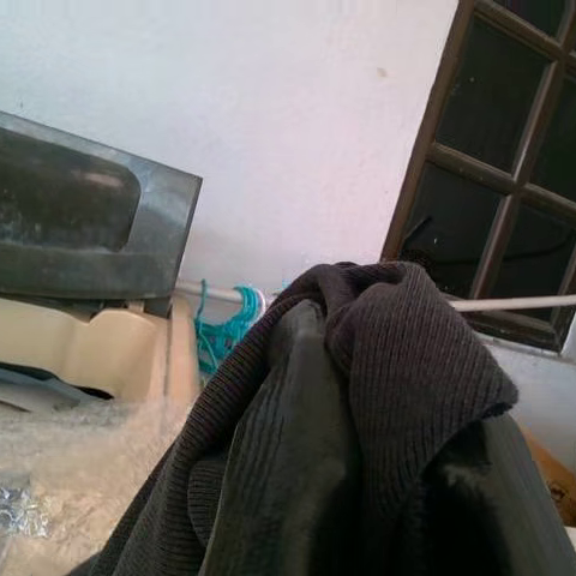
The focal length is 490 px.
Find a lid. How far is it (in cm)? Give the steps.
Position in the image: (49, 213)
Edge pixels: (27, 296), (69, 134)
Span in pixels = sqrt((69 - 27)^2 + (296 - 134)^2) = 167 px
Actual span ≈ 16.3 cm
Depth = focal length * actual span / span in pixels = 490 * 16.3 / 167 = 47.8 cm
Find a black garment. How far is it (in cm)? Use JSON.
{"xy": [420, 378], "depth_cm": 6.2}
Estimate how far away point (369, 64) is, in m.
0.767
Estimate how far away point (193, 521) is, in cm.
7.6
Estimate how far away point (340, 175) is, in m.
0.787
